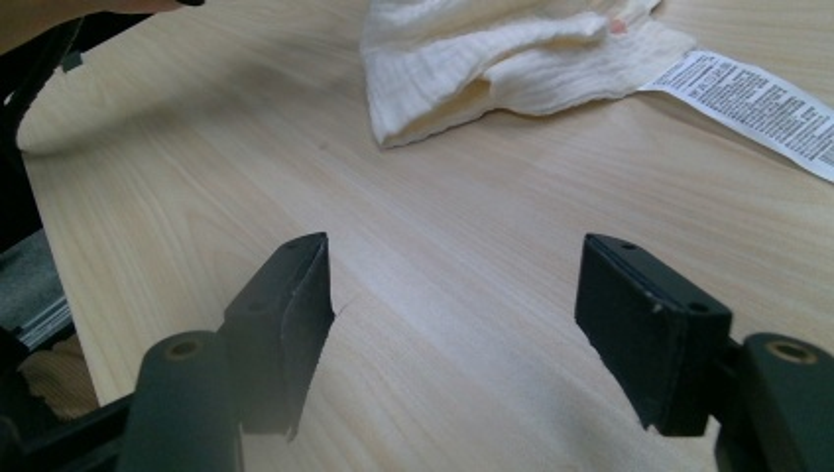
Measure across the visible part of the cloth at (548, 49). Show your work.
Actual span: about 17.1 cm
Endpoints: (366, 75), (676, 31)
Span in pixels = sqrt((676 - 366)^2 + (75 - 31)^2) = 313 px
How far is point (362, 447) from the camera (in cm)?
13.6
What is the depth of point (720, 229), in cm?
15.3
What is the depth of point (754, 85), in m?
0.182
